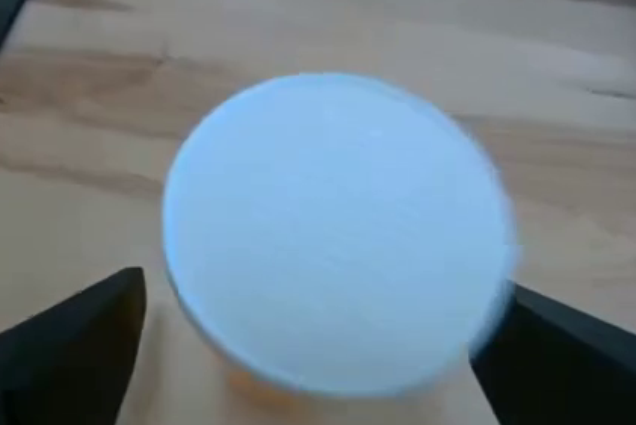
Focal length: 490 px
Relative move from jaws to the white cap at 339,239?
A) right 0 mm, down 29 mm and back 37 mm
B) right 0 mm, up 29 mm and back 37 mm
Answer: B
